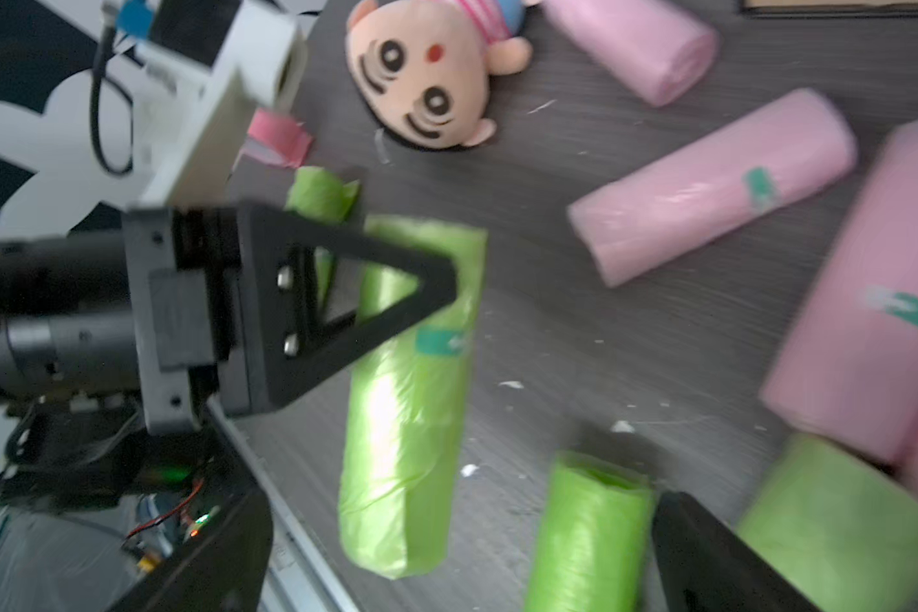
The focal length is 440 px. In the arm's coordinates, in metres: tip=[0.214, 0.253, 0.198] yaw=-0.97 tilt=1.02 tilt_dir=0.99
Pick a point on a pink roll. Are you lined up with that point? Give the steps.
Pink roll: pixel (774, 156)
Spot straight below the gripper: (634, 502)
Error right in the picture ≈ 0.092 m
Error up in the picture ≈ 0.145 m
Picture right, in the arm's axes = (cos(yaw), sin(yaw)) = (cos(-0.97), sin(-0.97)) = (0.565, -0.825)
Picture up, in the arm's axes = (-sin(yaw), cos(yaw)) = (0.825, 0.565)
Move = error right × picture right + error up × picture up = 0.092 × (0.565, -0.825) + 0.145 × (0.825, 0.565) = (0.172, 0.006) m
New position = tip + move = (0.214, 0.253) + (0.172, 0.006) = (0.386, 0.259) m
Distance to move = √(0.172² + 0.006²) = 0.172 m
Lined up (within 0.02 m)? 0.172 ≥ 0.02, so no
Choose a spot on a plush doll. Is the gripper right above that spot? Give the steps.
Plush doll: pixel (425, 45)
Spot straight below the gripper: (634, 502)
Error right in the picture ≈ -0.094 m
Error up in the picture ≈ 0.285 m
Picture right, in the arm's axes = (cos(yaw), sin(yaw)) = (cos(-0.97), sin(-0.97)) = (0.565, -0.825)
Picture up, in the arm's axes = (-sin(yaw), cos(yaw)) = (0.825, 0.565)
Move = error right × picture right + error up × picture up = -0.094 × (0.565, -0.825) + 0.285 × (0.825, 0.565) = (0.182, 0.239) m
New position = tip + move = (0.214, 0.253) + (0.182, 0.239) = (0.396, 0.492) m
Distance to move = √(0.182² + 0.239²) = 0.300 m
Lined up (within 0.02 m)? 0.300 ≥ 0.02, so no
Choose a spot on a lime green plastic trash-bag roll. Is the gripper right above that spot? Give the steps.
Lime green plastic trash-bag roll: pixel (412, 377)
Spot straight below the gripper: (634, 502)
Error right in the picture ≈ -0.061 m
Error up in the picture ≈ 0.044 m
Picture right, in the arm's axes = (cos(yaw), sin(yaw)) = (cos(-0.97), sin(-0.97)) = (0.565, -0.825)
Picture up, in the arm's axes = (-sin(yaw), cos(yaw)) = (0.825, 0.565)
Move = error right × picture right + error up × picture up = -0.061 × (0.565, -0.825) + 0.044 × (0.825, 0.565) = (0.002, 0.075) m
New position = tip + move = (0.214, 0.253) + (0.002, 0.075) = (0.216, 0.328) m
Distance to move = √(0.002² + 0.075²) = 0.075 m
Lined up (within 0.02 m)? 0.075 ≥ 0.02, so no
